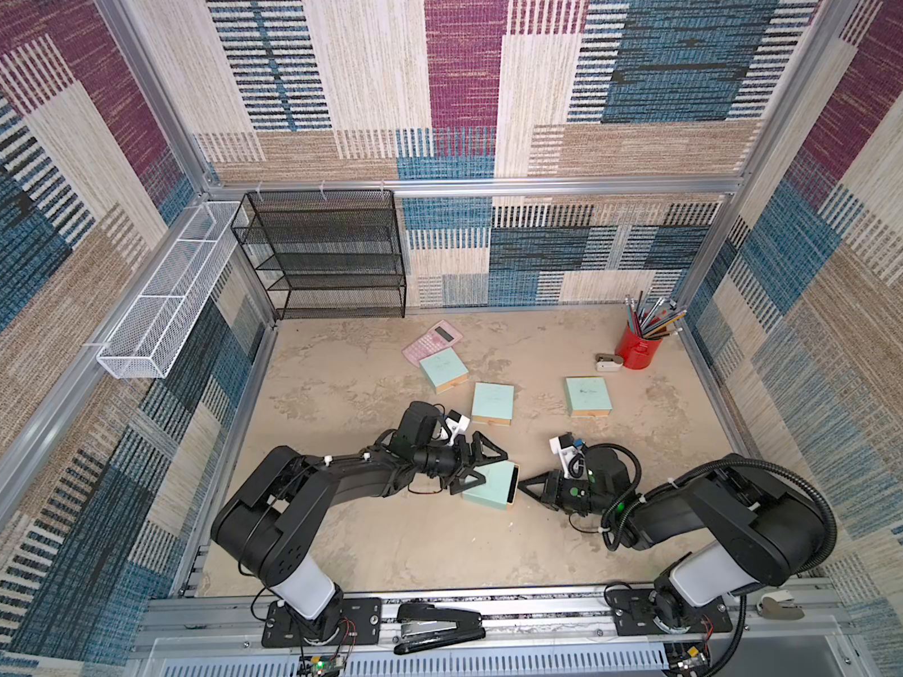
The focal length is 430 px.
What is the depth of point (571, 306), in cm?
128.2
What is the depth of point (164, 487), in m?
0.82
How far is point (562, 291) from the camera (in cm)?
123.8
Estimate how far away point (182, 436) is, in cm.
87.2
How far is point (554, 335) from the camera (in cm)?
118.2
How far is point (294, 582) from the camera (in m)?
0.54
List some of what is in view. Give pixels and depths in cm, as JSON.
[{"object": "mint jewelry box near calculator", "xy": [443, 370], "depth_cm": 105.9}, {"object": "black wire shelf rack", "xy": [307, 250], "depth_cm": 110.7}, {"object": "white tape dispenser", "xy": [604, 363], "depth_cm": 108.4}, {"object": "red pencil cup", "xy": [636, 352], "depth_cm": 103.9}, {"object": "pink calculator", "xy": [441, 335], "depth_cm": 114.7}, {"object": "mint jewelry box", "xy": [586, 397], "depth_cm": 100.7}]
